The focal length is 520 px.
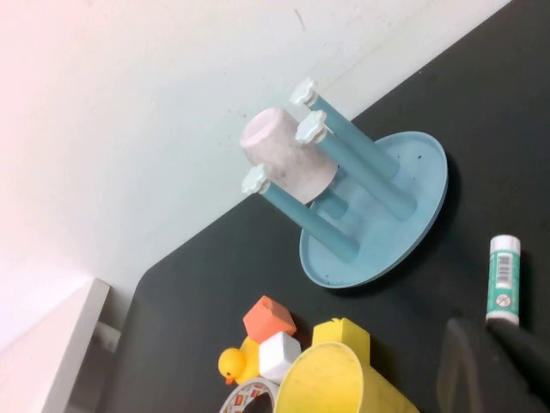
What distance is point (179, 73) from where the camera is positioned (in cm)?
59.8

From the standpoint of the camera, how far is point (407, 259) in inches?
16.60

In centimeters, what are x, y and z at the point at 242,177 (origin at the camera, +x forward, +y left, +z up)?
(70.3, 3.4, 4.8)

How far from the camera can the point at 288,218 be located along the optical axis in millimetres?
595

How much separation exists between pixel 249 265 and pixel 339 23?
11.15 inches

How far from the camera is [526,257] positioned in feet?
1.131

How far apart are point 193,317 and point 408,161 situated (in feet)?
1.069

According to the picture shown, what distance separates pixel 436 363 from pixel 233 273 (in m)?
0.316

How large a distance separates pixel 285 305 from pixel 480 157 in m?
0.224

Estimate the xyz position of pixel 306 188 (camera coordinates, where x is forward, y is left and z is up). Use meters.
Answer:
(0.443, -0.033, 0.021)

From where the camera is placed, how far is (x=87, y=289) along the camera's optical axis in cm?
88.0

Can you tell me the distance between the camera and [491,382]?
3.39 inches

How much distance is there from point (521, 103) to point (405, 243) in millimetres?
146

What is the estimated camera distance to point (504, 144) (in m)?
0.413

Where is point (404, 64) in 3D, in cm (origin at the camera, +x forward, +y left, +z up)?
(57.1, -14.9, 16.2)

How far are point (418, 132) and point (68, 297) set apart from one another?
2.295 ft

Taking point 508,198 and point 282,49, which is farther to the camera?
point 282,49

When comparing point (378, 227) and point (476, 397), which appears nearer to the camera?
point (476, 397)

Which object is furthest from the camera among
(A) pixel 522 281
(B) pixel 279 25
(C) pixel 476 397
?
(B) pixel 279 25

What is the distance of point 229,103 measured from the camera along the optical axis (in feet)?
2.040

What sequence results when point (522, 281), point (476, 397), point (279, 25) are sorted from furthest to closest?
1. point (279, 25)
2. point (522, 281)
3. point (476, 397)

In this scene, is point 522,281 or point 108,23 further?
point 108,23

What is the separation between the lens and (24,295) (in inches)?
36.81
